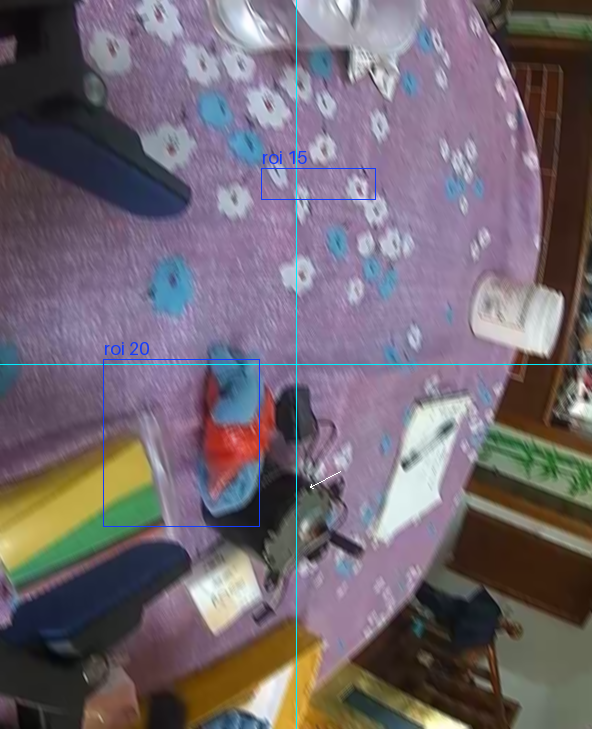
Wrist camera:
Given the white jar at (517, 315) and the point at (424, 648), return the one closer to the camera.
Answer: the white jar at (517, 315)
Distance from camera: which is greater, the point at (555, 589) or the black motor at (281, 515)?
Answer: the point at (555, 589)
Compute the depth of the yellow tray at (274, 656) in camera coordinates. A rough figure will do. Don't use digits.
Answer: thirty-two centimetres
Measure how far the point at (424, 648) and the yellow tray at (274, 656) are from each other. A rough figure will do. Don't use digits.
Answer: three hundred fifty-nine centimetres
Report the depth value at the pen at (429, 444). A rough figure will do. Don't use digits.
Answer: fifty-one centimetres
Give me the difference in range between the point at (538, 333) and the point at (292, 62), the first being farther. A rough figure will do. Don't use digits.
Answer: twenty-six centimetres
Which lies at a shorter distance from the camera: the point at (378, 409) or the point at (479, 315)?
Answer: the point at (378, 409)
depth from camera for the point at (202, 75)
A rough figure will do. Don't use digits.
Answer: sixteen centimetres
